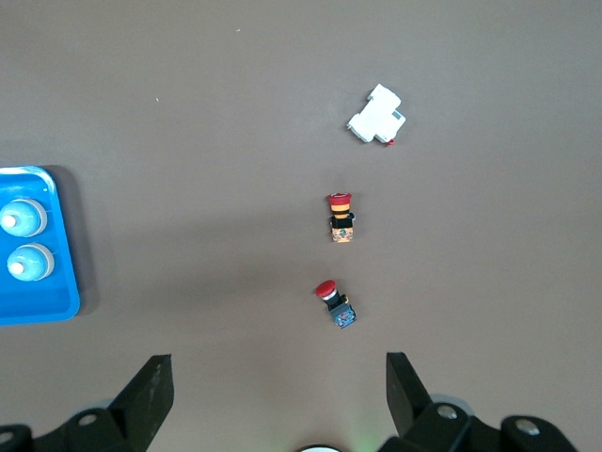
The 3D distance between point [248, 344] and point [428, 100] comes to 51 centimetres.
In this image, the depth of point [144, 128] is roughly 58 centimetres.
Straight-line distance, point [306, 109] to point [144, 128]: 26 centimetres.
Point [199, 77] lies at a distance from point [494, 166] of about 49 centimetres.
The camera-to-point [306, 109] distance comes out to 58 centimetres.
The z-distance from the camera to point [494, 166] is 59 centimetres.
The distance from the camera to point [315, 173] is 59 centimetres.
